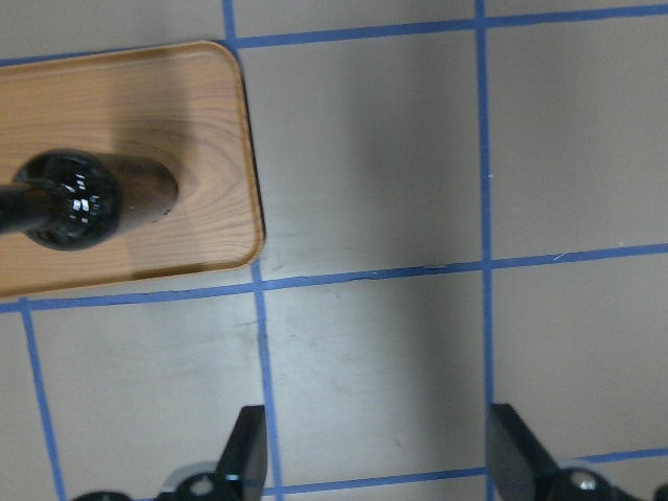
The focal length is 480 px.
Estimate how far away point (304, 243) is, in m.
0.50
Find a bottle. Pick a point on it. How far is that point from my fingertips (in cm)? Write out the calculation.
Where the fingertips would meet: pixel (374, 425), depth ≈ 16.0 cm
Bottle: pixel (70, 198), depth ≈ 31.0 cm
Forward = object depth - fingertip depth = 31.0 - 16.0 = 15.0 cm
Right of the fingertips ≈ -18.4 cm
Down from the fingertips ≈ -9.1 cm
Straight-line distance = sqrt(forward^2 + right^2 + down^2) = sqrt(15.0^2 + (-18.4)^2 + (-9.1)^2) = 25.4 cm
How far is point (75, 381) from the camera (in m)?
0.52
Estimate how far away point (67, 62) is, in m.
0.46
